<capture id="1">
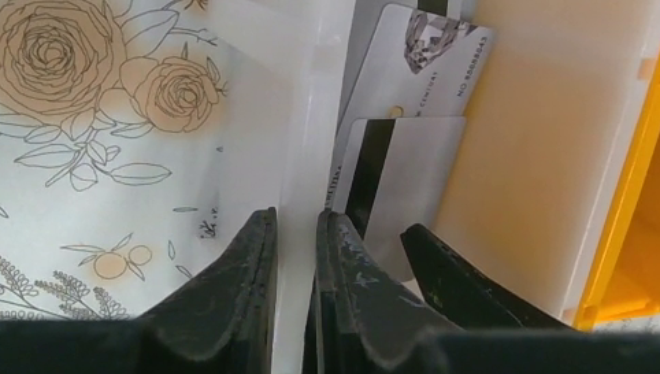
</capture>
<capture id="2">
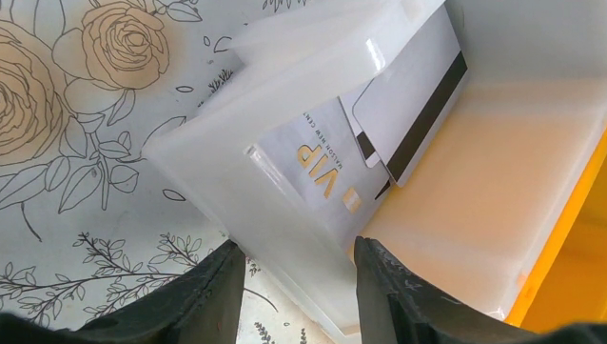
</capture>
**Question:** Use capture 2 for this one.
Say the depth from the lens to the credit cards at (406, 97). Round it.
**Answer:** Around 20 cm

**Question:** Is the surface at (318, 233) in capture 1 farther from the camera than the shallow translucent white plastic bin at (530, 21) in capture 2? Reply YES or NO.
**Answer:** NO

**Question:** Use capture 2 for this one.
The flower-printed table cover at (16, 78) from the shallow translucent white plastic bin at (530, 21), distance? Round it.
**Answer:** Around 21 cm

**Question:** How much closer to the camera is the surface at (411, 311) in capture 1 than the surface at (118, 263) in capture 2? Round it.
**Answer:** 5 cm

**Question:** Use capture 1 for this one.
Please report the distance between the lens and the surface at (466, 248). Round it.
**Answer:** Around 25 cm

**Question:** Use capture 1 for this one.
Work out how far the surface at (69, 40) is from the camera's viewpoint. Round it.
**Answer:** Around 17 cm

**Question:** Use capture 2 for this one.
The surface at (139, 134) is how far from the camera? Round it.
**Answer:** Around 14 cm

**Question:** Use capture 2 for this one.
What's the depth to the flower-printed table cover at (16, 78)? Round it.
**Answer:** Around 11 cm

